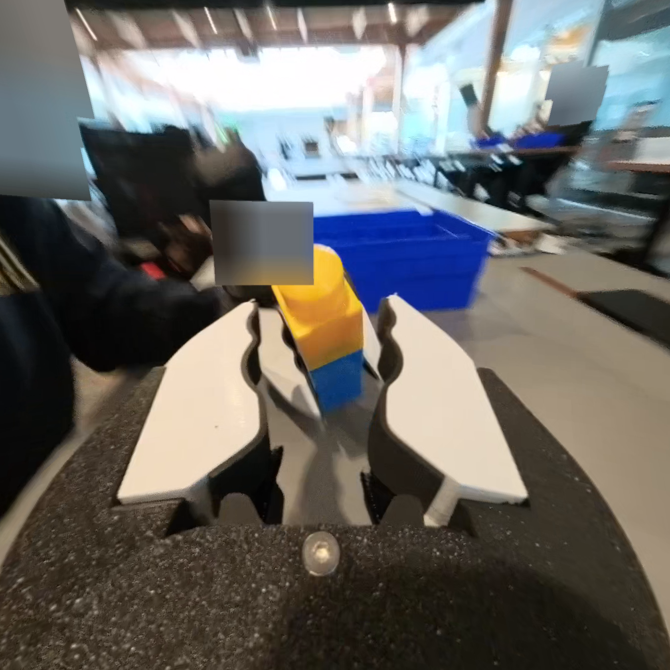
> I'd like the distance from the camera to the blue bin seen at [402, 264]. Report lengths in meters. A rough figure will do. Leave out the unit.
0.40
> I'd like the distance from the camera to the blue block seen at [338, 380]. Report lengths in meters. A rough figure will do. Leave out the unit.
0.18
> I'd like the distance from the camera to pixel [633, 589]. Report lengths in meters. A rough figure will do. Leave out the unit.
0.05
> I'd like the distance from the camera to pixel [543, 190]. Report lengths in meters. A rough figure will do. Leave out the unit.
3.22
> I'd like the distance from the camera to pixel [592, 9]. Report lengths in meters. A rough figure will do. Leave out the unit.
4.27
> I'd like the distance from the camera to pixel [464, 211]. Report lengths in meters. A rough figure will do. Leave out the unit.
0.90
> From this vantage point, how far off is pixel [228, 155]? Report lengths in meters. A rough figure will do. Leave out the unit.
0.19
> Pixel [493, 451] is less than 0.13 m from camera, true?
Yes.
